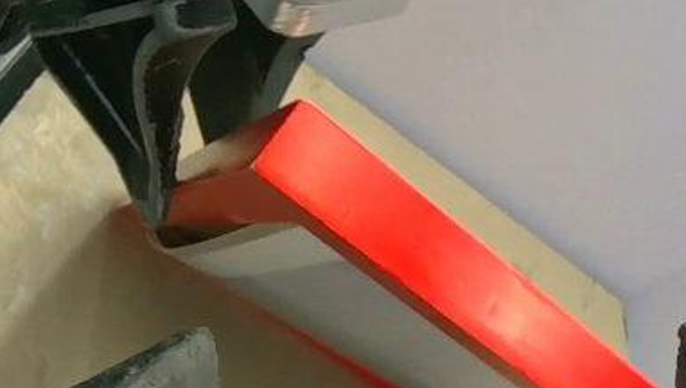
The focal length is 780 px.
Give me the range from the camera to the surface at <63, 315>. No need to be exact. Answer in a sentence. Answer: The surface at <63, 315> lies at roughly 51 cm from the camera.
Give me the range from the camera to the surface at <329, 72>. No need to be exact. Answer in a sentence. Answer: The surface at <329, 72> lies at roughly 86 cm from the camera.
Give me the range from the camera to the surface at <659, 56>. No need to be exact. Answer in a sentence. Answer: The surface at <659, 56> lies at roughly 77 cm from the camera.
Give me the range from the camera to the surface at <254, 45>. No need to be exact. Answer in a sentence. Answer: The surface at <254, 45> lies at roughly 27 cm from the camera.
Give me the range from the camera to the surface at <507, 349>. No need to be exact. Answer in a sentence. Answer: The surface at <507, 349> lies at roughly 19 cm from the camera.
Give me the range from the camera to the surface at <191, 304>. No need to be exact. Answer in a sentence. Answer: The surface at <191, 304> lies at roughly 58 cm from the camera.
